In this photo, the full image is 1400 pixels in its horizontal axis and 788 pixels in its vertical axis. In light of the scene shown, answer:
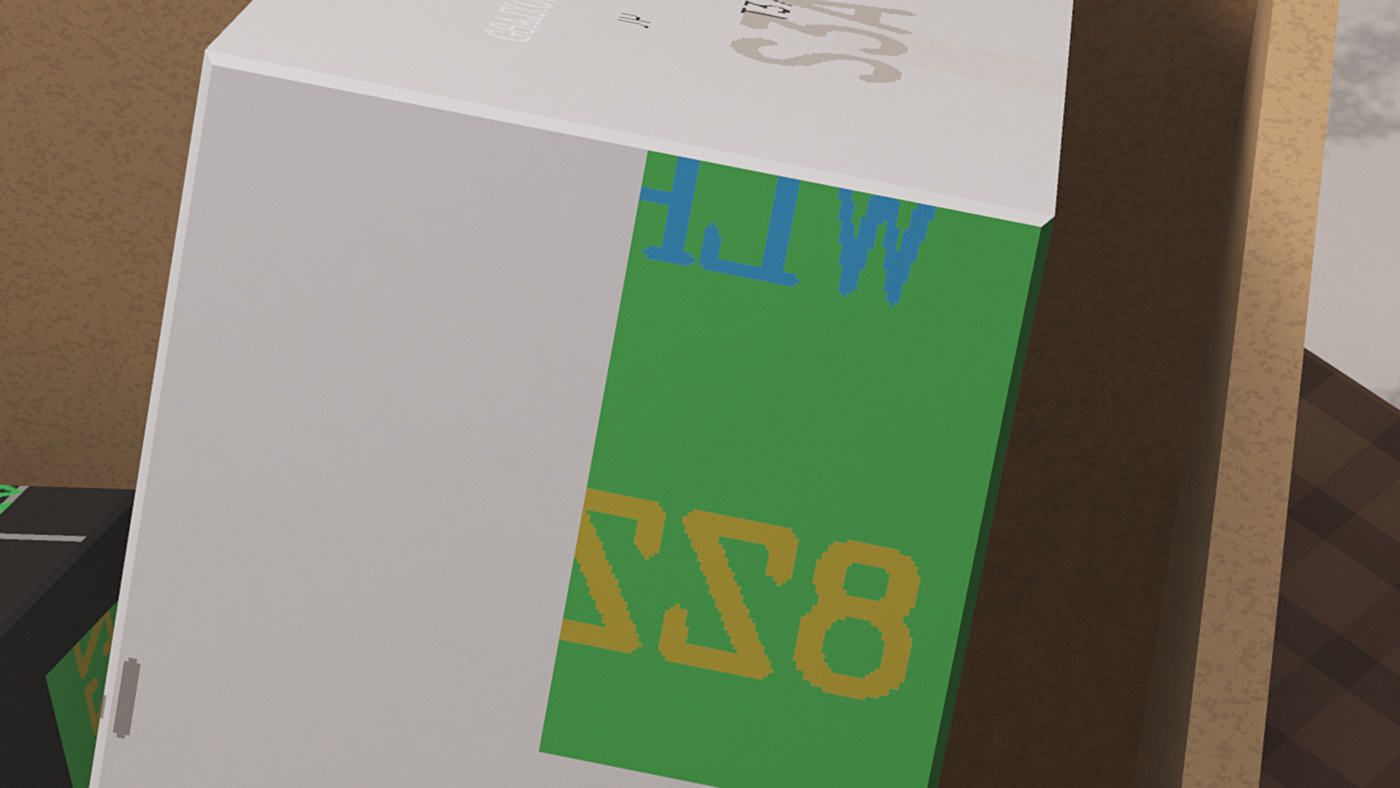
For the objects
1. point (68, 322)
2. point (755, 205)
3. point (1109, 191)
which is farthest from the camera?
point (68, 322)

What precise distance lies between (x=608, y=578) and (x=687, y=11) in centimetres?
6.0

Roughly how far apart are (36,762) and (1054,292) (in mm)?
128

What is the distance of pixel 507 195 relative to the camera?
373 millimetres

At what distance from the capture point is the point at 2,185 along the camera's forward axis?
0.598 m

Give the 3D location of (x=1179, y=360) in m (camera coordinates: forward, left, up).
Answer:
(0.589, -0.055, 0.004)

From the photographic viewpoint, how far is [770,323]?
373 millimetres

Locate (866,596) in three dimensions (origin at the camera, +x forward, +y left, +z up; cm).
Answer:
(37.8, -1.2, -1.5)

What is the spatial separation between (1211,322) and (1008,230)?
190mm

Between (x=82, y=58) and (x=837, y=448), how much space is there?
22.6 centimetres

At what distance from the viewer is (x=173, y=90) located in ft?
1.913

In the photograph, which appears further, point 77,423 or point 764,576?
point 77,423

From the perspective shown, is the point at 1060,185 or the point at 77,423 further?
the point at 77,423

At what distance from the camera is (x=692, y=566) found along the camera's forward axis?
0.378 meters

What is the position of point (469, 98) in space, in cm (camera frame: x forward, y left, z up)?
(37.3, 1.7, 2.2)

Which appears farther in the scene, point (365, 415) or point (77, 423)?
point (77, 423)

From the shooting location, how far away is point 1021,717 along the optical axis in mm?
637

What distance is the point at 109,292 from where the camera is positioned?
0.608 meters

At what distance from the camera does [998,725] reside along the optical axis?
639 millimetres

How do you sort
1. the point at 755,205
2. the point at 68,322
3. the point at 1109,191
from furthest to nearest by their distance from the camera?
the point at 68,322
the point at 1109,191
the point at 755,205

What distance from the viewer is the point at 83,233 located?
602 mm

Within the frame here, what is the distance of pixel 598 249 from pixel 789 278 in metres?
0.014
